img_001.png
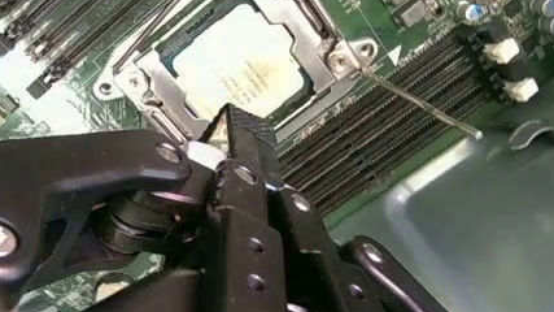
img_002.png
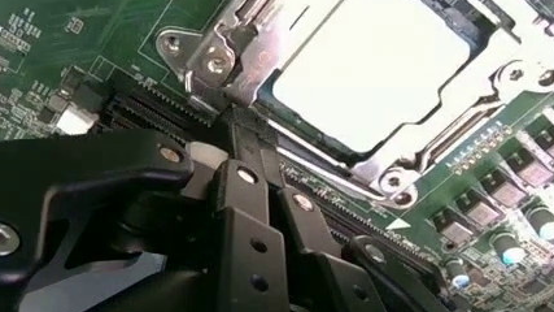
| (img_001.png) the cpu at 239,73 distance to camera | 20.8 centimetres |
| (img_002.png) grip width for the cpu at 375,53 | 4.4 centimetres |
